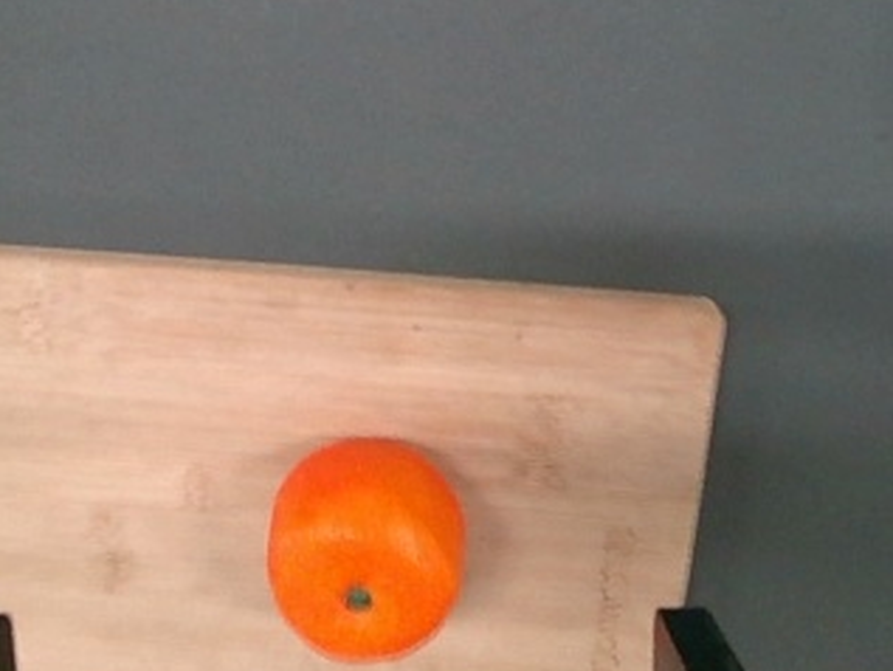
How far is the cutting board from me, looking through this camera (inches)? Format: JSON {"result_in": 15.7}
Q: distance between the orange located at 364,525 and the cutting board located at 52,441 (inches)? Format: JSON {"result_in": 5.2}
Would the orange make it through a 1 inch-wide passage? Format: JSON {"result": false}
